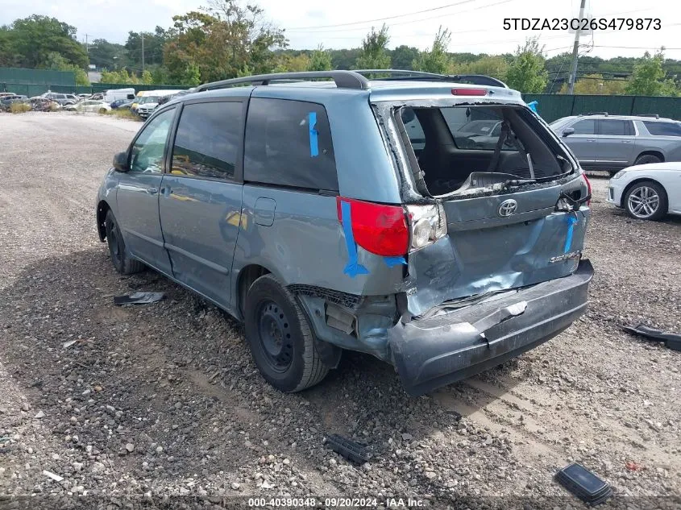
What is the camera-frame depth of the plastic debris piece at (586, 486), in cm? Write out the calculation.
Edge pixels: (561, 469), (605, 500)
Real size parallel to the image plane ≈ 27.0 cm
Size in pixels = √((605 − 561)² + (500 − 469)²) = 54 px
Focal length ≈ 570 px
Distance = focal length × real size / size in pixels = 570 × 27.0 / 54 = 285.0 cm
